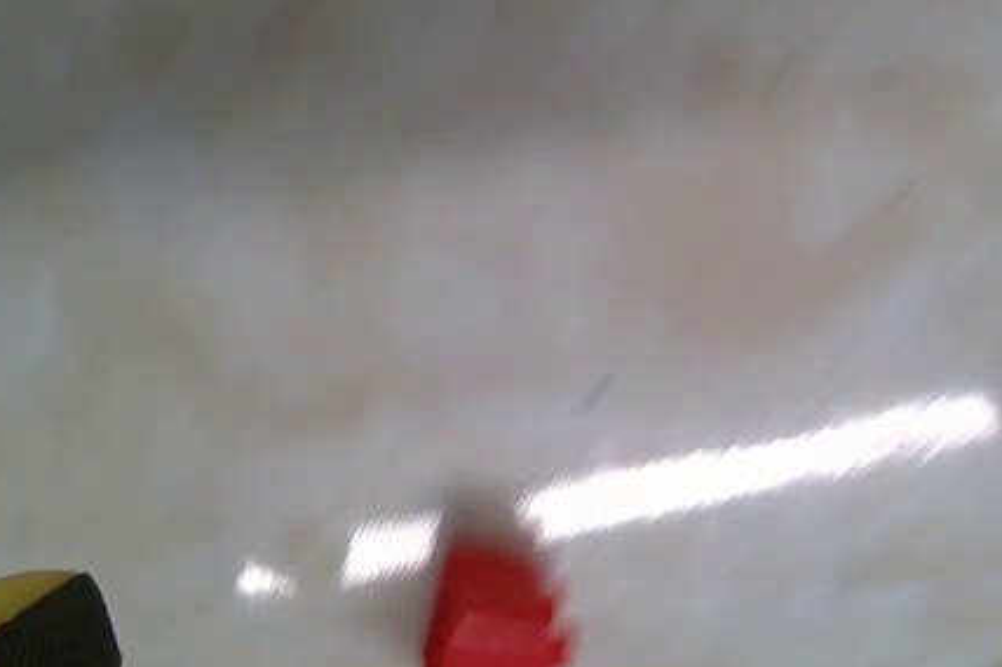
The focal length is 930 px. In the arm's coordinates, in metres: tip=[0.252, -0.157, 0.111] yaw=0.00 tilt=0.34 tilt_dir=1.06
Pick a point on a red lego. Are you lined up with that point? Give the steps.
Red lego: pixel (493, 649)
Spot straight below the gripper: (480, 376)
Offset right in the image ≈ 0.000 m
Offset up in the image ≈ -0.044 m
Image right, in the arm's axes = (cos(yaw), sin(yaw)) = (cos(0.00), sin(0.00)) = (1.000, 0.000)
Image up, in the arm's axes = (-sin(yaw), cos(yaw)) = (0.000, 1.000)
Move = offset right · image right + offset up · image up = 0.000 · (1.000, 0.000) + (-0.044) · (0.000, 1.000) = (0.000, -0.044) m
Goal = tip + move = (0.252, -0.157) + (0.000, -0.044) = (0.252, -0.201) m
Distance to move = √(0.000² + (-0.044)²) = 0.044 m
Lined up (within 0.02 m)? 0.044 ≥ 0.02, so no
